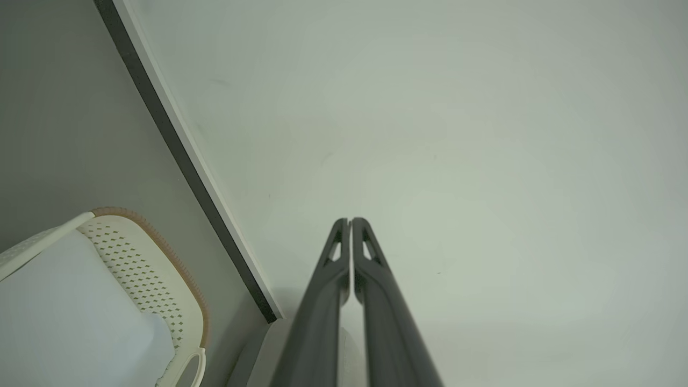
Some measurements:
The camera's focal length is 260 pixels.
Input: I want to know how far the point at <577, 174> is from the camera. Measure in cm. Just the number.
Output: 56.8
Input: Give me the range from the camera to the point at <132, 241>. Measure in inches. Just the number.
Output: 15.5
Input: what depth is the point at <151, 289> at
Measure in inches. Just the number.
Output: 17.5
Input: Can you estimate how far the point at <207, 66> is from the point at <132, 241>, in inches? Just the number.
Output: 14.5
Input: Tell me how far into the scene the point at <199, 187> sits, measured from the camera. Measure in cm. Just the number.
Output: 66.9
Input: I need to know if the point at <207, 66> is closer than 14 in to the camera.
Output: No.
